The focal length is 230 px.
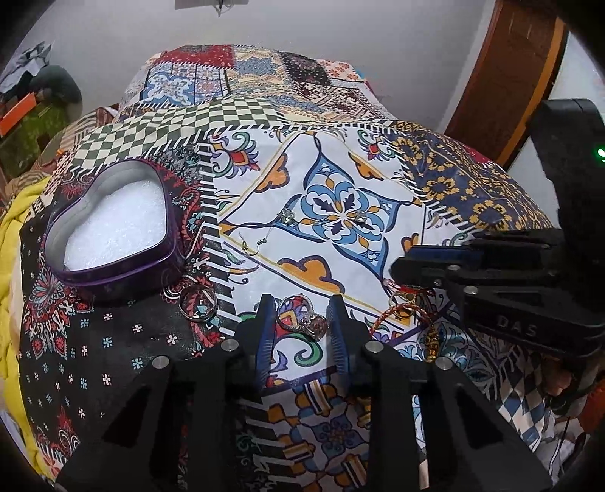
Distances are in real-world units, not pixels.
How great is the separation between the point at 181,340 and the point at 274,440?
0.216 ft

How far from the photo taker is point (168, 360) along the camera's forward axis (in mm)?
64

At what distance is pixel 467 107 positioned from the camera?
136.6 centimetres

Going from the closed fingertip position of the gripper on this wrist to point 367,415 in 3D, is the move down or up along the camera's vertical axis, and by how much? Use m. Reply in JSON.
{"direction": "down", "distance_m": 0.052}

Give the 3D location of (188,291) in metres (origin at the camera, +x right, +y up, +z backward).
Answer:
(-0.065, -0.027, -0.117)

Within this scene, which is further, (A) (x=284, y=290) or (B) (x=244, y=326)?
(A) (x=284, y=290)

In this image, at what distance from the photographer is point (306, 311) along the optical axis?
0.404 ft

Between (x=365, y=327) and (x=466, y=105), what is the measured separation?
2235 millimetres

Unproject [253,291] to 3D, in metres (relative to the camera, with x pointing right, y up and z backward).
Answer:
(-0.028, -0.026, -0.124)

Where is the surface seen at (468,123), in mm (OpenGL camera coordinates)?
(1410, 1031, -1413)

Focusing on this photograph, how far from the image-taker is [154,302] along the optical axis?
0.352 feet

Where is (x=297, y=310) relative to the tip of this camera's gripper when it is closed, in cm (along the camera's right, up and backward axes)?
(-0.3, -0.1, 0.8)

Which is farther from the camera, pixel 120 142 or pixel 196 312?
pixel 120 142

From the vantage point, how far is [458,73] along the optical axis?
4.281ft

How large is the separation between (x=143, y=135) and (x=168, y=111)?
0.073 m

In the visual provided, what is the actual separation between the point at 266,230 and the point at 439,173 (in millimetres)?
202

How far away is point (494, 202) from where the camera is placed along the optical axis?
0.517ft

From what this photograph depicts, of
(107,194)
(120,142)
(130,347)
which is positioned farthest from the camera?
(120,142)

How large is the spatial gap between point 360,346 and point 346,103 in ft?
2.045

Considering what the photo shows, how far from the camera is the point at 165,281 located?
0.367 feet

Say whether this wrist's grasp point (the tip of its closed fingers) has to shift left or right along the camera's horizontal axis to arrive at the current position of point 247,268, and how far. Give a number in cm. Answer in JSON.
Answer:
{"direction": "left", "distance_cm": 3.3}

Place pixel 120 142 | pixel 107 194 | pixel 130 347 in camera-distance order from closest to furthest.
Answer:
pixel 130 347
pixel 107 194
pixel 120 142

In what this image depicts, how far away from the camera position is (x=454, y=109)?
1547 mm

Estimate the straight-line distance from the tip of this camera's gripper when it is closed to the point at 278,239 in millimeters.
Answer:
45

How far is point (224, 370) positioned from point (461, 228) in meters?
0.198

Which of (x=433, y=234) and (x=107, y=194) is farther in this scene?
(x=433, y=234)

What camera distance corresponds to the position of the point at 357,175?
205mm
